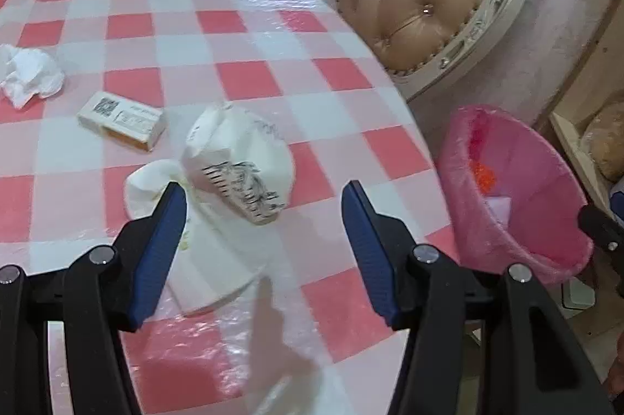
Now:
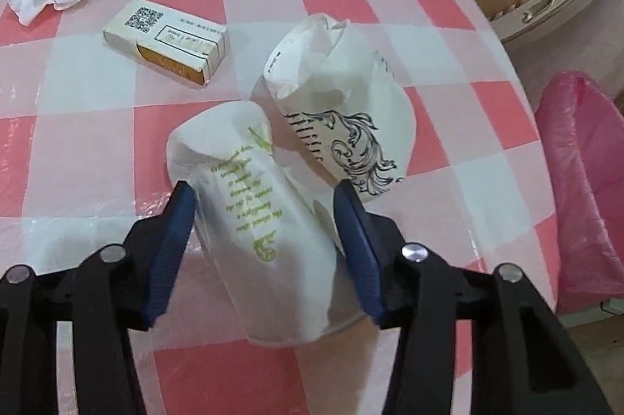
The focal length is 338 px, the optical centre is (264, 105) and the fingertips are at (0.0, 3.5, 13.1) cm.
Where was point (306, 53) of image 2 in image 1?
[213, 126]
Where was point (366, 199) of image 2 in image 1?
[263, 221]
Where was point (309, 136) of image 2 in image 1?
[219, 181]
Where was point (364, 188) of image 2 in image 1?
[258, 212]
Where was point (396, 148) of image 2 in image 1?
[276, 185]
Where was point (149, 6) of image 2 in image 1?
[109, 96]
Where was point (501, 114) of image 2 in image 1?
[391, 153]
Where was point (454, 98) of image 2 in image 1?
[345, 146]
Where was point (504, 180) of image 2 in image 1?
[390, 203]
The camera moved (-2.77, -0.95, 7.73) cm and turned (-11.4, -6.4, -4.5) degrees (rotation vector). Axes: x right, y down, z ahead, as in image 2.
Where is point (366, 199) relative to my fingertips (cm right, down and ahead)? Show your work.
Match in image 1: (263, 221)
Lens distortion: too large to triangulate
Depth: about 14.7 cm
Right of the camera: about 4.7 cm
Down from the camera: about 4.3 cm
From the fingertips = (right, down, depth) - fingertips = (4.7, 4.3, 14.7) - (0.0, 3.5, 13.1) = (4.7, 0.8, 1.6) cm
Is that point where the fingertips would close? maybe
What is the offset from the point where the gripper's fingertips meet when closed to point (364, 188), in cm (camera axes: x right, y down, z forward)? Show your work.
Match in image 1: (258, 212)
Lens distortion: too large to triangulate
Depth: about 14.0 cm
Right of the camera: about 4.3 cm
Down from the camera: about 3.6 cm
From the fingertips = (right, down, depth) - fingertips = (4.3, 3.6, 14.0) - (0.0, 3.5, 13.1) = (4.3, 0.1, 0.9) cm
Is that point where the fingertips would close? maybe
